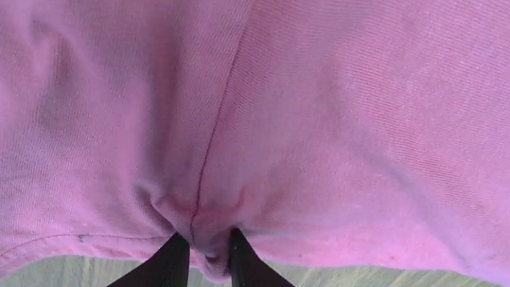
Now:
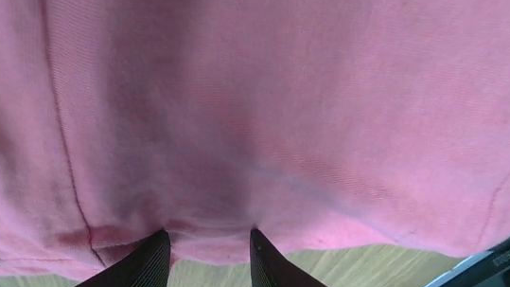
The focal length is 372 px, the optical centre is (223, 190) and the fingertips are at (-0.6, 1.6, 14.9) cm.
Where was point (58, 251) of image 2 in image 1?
[156, 225]
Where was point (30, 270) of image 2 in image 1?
[109, 252]
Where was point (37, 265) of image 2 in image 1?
[119, 247]
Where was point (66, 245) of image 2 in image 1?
[170, 218]
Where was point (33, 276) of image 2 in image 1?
[104, 260]
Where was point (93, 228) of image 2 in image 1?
[200, 207]
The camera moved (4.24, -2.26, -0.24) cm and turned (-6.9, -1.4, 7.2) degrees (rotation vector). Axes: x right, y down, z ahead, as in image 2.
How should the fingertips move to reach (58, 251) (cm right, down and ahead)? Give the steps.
In image 1: (156, 225)
Lens distortion: small
With the camera's turn undone = (156, 225) rotated by (6.9, 1.4, -7.2) degrees = (168, 188)
Disparity in x = 168 - 58 = 110 px
Pixels from centre = 168 - 223 = -55 px
Depth = (focal length * move right - pixels from centre * move ahead) / disparity = (372 * 4.24 - (-55) * (-0.24)) / 110 = (1577.28 - 13.2) / 110 = 1564.08 / 110 = 14.2 cm
Right of the camera = (x - centre x) * depth / focal length = (58 - 223) * 14.2 / 372 = -6.3 cm
Down from the camera = (y - centre y) * depth / focal length = (251 - 190) * 14.2 / 372 = 2.3 cm
Offset = (right, down, depth) - fingertips = (-6.3, 2.3, 14.2) - (-0.6, 1.6, 14.9) = (-5.7, 0.7, -0.7) cm
Between the fingers? no
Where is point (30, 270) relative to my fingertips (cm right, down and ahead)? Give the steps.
In image 1: (109, 252)
Lens distortion: small
With the camera's turn undone = (109, 252) rotated by (6.9, 1.4, -7.2) degrees = (126, 219)
Disparity in x = 126 - 30 = 96 px
Pixels from centre = 126 - 223 = -97 px
Depth = (focal length * move right - pixels from centre * move ahead) / disparity = (372 * 4.24 - (-97) * (-0.24)) / 96 = (1577.28 - 23.28) / 96 = 1554 / 96 = 16.2 cm
Right of the camera = (x - centre x) * depth / focal length = (30 - 223) * 16.2 / 372 = -8.4 cm
Down from the camera = (y - centre y) * depth / focal length = (270 - 190) * 16.2 / 372 = 3.5 cm
Offset = (right, down, depth) - fingertips = (-8.4, 3.5, 16.2) - (-0.6, 1.6, 14.9) = (-7.8, 1.9, 1.3) cm
Between the fingers? no
